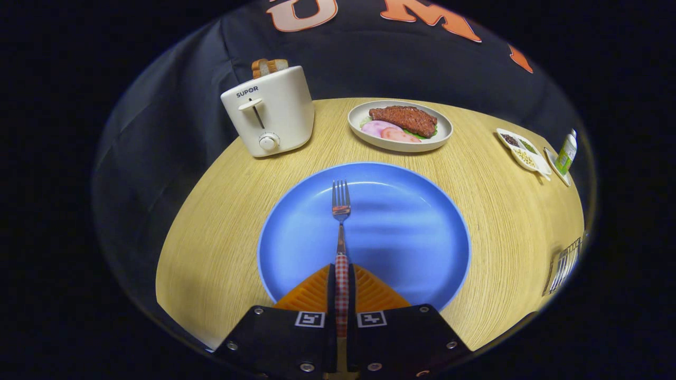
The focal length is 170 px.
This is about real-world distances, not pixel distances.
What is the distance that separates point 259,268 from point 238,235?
0.09 metres

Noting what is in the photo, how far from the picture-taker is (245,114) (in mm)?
208

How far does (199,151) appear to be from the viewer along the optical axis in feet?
1.66

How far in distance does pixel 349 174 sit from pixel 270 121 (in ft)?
0.53

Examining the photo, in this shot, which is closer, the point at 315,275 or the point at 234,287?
the point at 315,275

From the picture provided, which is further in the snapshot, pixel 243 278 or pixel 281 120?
pixel 281 120

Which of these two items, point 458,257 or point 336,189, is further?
point 336,189

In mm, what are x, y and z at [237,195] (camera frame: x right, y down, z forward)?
(-169, -3, 245)

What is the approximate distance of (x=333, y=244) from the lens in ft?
0.55

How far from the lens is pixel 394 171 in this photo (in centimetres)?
19.6

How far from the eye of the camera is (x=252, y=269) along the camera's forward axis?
16.4cm

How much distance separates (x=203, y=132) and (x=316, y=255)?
72.0cm

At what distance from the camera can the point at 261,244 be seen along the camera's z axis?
14.8 centimetres

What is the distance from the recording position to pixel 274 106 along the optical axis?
8.28 inches

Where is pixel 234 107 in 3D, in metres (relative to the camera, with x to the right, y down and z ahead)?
(-0.166, -0.158, 0.195)

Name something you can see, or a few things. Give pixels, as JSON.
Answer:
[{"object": "small green bottle", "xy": [567, 153]}]

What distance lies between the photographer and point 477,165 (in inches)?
8.52
